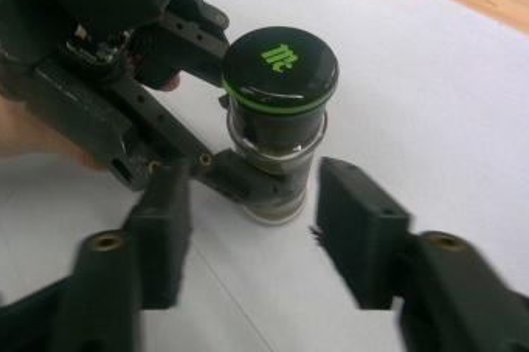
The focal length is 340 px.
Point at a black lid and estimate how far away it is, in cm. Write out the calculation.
Position in the image: (281, 67)
Edge pixels: (222, 70), (337, 70)
Size in the image = 337 - 222 = 115 px
Real size ≈ 3.9 cm
Depth = focal length × real size / size in the image = 340 × 3.9 / 115 = 11.5 cm
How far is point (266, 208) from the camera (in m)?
0.180
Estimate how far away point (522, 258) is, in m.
0.177
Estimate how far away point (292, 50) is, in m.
0.117
